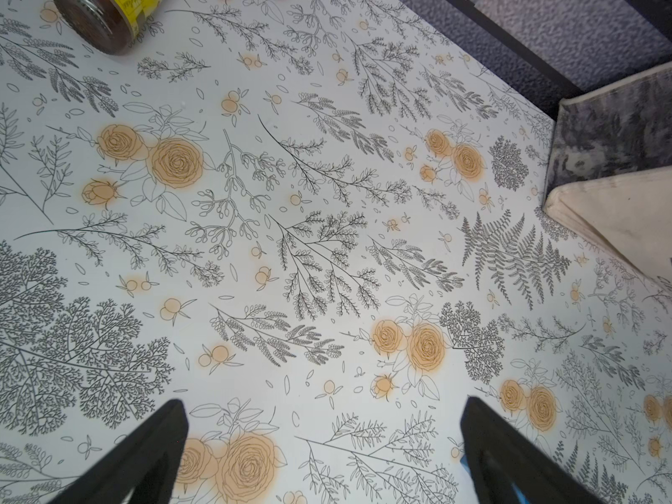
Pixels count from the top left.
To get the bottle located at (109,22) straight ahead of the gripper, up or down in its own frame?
up
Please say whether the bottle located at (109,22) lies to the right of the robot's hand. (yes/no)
no
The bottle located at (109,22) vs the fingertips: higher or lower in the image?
higher
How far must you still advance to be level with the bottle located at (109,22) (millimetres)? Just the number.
175
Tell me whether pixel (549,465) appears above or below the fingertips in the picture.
below
